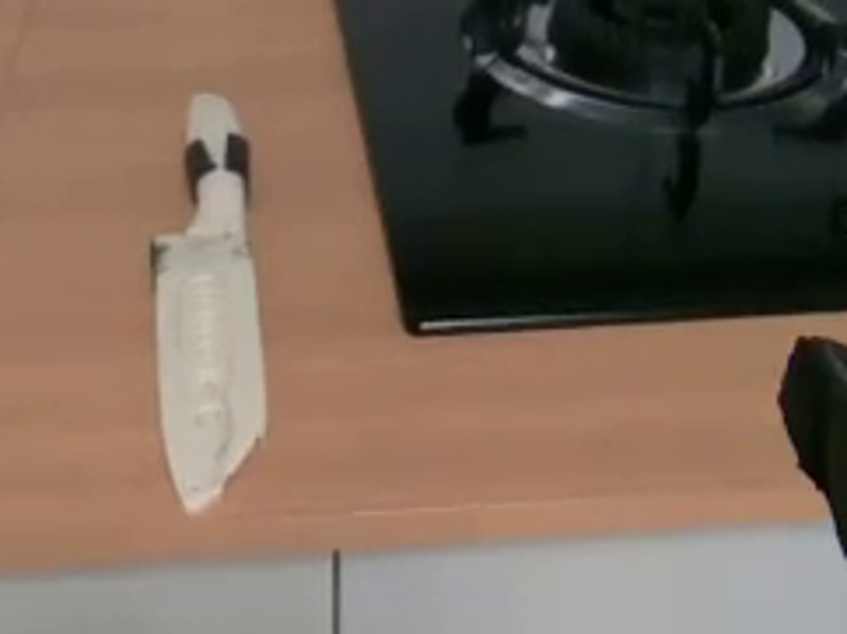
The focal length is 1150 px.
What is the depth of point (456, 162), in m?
0.48
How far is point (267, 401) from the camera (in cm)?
38.6
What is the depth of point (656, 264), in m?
0.44
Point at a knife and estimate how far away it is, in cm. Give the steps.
Position in the image: (211, 295)
Edges: (156, 305), (258, 300)
Size in the image = √((258 − 156)² + (305 − 300)²) = 102 px
Actual size ≈ 3.7 cm
Distance from the camera = focal length × actual size / size in the image = 1150 × 3.7 / 102 = 41.7 cm
